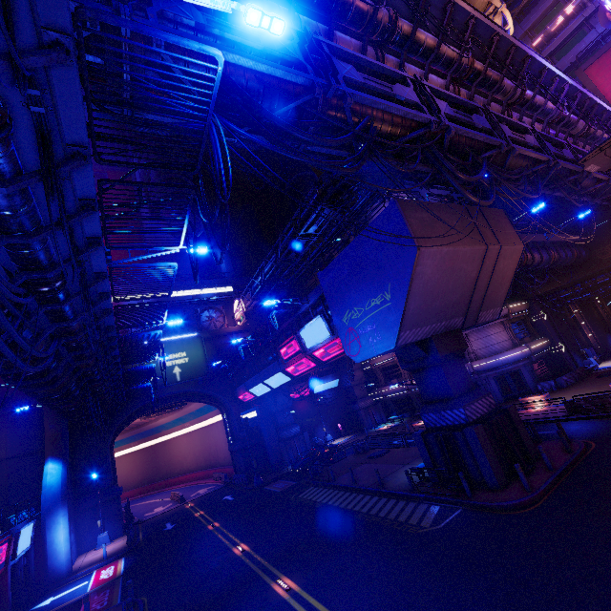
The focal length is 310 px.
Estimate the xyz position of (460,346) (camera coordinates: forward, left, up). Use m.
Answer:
(17.36, -8.82, -2.31)

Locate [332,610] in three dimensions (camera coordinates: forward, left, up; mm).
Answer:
(9977, -889, -9961)

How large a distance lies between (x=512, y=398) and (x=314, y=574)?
28.2 m

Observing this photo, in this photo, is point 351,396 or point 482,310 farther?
point 351,396

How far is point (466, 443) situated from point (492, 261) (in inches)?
389

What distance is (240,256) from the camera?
65750 mm

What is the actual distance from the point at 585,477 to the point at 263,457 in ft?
103

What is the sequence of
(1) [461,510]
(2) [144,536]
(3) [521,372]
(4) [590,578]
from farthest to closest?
(3) [521,372] > (2) [144,536] > (1) [461,510] > (4) [590,578]

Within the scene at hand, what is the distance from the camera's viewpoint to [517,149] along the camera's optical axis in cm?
1434

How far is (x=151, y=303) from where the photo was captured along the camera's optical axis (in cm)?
1375

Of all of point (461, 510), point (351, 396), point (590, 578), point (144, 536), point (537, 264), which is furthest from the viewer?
point (351, 396)

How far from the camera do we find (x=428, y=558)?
11.0 meters

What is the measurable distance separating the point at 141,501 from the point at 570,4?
277ft

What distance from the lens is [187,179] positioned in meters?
44.3

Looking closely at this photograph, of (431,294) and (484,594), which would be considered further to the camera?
(431,294)

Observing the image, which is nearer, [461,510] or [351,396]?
[461,510]

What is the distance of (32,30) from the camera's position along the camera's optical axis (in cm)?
428

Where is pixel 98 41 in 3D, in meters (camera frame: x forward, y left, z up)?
(6.27, 4.24, 5.42)

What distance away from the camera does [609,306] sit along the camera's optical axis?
157 ft

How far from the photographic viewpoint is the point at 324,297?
20953mm

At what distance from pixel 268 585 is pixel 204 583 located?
4215mm

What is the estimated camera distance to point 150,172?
45.8 metres

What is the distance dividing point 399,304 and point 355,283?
3.16 meters
